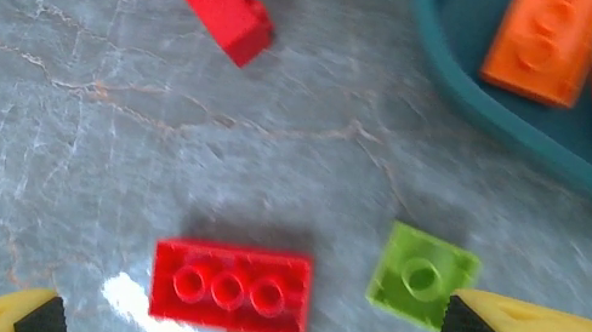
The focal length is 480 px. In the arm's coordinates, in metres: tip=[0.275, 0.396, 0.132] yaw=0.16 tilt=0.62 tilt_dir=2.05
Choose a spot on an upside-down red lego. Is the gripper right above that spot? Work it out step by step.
Upside-down red lego: at (231, 291)
Where the gripper would land: (310, 249)
Gap right in the picture ≈ -0.030 m
Gap up in the picture ≈ -0.015 m
Picture right, in the arm's axes = (cos(yaw), sin(yaw)) = (cos(0.16), sin(0.16)) = (0.987, 0.159)
Picture up, in the arm's axes = (-sin(yaw), cos(yaw)) = (-0.159, 0.987)
Move = gap right · picture right + gap up · picture up = -0.030 · (0.987, 0.159) + (-0.015) · (-0.159, 0.987) = (-0.027, -0.020) m
Target = tip + move = (0.275, 0.396) + (-0.027, -0.020) = (0.248, 0.376) m
Distance to move = √((-0.027)² + (-0.020)²) = 0.034 m
Lined up (within 0.02 m)? 0.034 ≥ 0.02, so no
